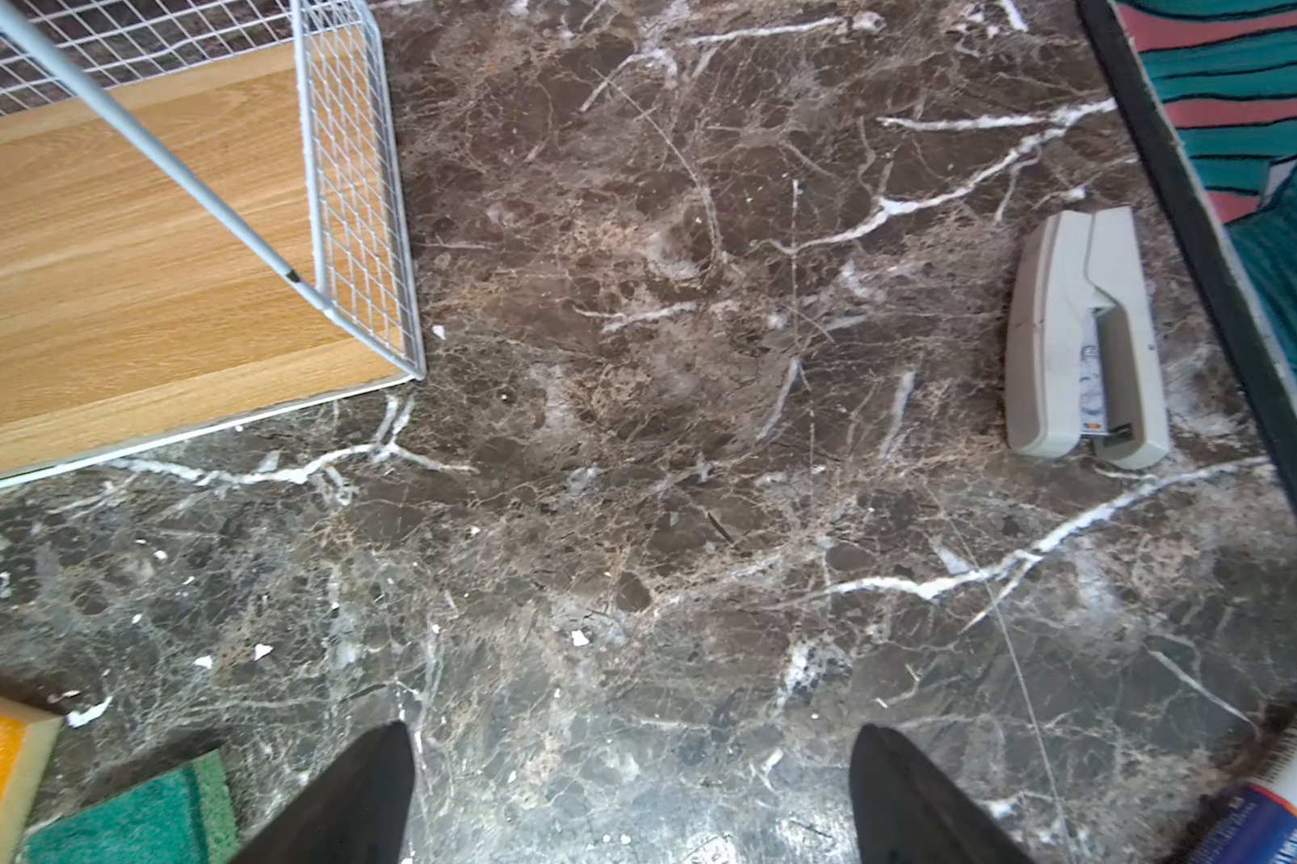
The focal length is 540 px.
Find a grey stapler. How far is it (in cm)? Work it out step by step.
Pixel: (1082, 365)
Endpoints: (1072, 212), (1088, 436)
Size in the image = sqrt((1088 - 1072)^2 + (436 - 212)^2) = 225 px
Real size: about 9.4 cm
Depth = focal length * real size / size in the image = 540 * 9.4 / 225 = 22.6 cm
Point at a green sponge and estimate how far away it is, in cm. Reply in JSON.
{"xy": [119, 860], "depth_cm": 22.4}
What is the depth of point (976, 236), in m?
0.272
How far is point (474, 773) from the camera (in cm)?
24.2
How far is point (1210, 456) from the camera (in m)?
0.246
